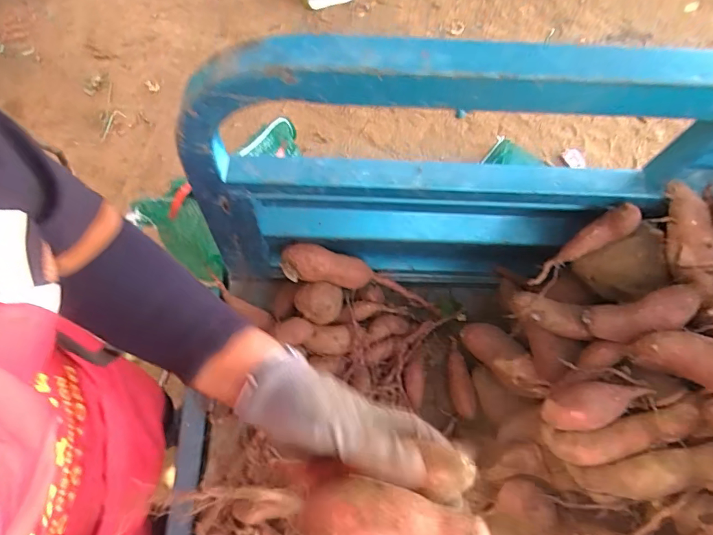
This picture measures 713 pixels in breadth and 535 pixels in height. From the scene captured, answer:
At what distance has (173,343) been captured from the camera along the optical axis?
332mm

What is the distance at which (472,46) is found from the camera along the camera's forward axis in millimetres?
370

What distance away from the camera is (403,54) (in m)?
0.36

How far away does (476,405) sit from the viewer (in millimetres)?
700

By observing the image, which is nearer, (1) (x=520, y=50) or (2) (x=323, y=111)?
(1) (x=520, y=50)

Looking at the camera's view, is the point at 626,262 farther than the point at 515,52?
Yes

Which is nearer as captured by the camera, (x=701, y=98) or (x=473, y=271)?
(x=701, y=98)

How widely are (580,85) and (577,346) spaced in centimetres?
33.8

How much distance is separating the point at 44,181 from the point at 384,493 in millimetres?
306

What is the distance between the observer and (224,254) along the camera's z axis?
25.95 inches

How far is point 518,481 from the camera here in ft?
1.94

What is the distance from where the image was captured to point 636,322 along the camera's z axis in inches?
20.30

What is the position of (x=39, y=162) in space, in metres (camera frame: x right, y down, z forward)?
(-0.209, -0.069, 0.275)

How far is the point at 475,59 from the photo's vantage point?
366 mm

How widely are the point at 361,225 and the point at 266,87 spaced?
27.7 cm

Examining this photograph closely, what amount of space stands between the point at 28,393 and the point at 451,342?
0.60 metres

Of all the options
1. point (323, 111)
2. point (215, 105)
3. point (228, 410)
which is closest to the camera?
point (215, 105)

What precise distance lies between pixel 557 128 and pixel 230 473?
1785 millimetres

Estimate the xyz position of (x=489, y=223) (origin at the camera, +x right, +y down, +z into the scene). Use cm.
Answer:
(18.8, -6.3, 63.7)

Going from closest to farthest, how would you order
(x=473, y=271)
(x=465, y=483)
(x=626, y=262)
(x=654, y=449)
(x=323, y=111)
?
1. (x=465, y=483)
2. (x=654, y=449)
3. (x=626, y=262)
4. (x=473, y=271)
5. (x=323, y=111)

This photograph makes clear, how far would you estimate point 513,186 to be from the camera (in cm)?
50.9

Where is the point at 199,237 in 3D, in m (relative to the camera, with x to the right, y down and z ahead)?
(-0.249, -0.048, 0.678)

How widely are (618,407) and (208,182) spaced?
51.5 centimetres
